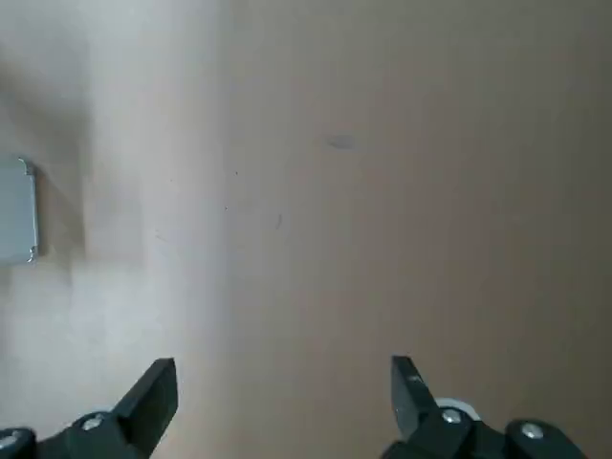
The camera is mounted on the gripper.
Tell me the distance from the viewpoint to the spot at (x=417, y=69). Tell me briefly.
The spot at (x=417, y=69) appears at a camera distance of 53.7 centimeters.
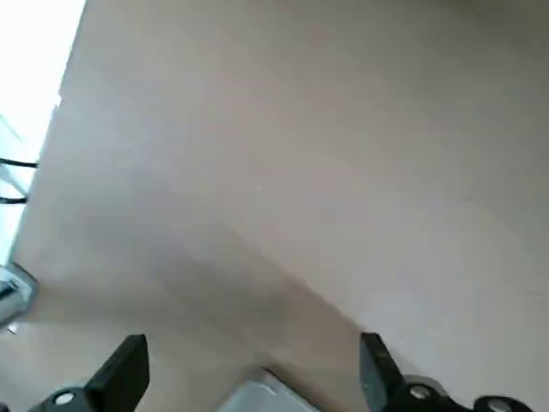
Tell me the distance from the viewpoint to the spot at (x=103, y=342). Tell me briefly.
The spot at (x=103, y=342) appears at a camera distance of 38.6 centimeters.
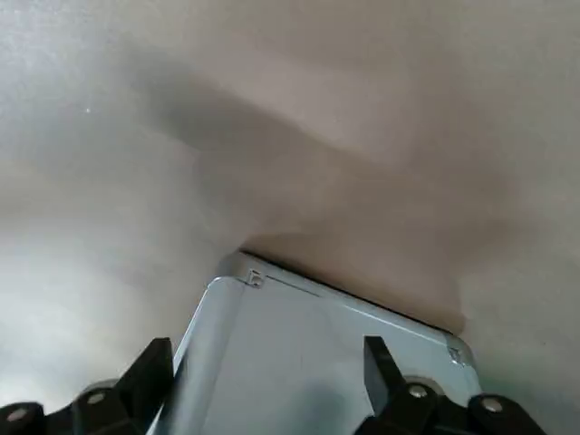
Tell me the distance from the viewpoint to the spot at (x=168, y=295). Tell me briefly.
The spot at (x=168, y=295) appears at a camera distance of 23.4 centimeters.
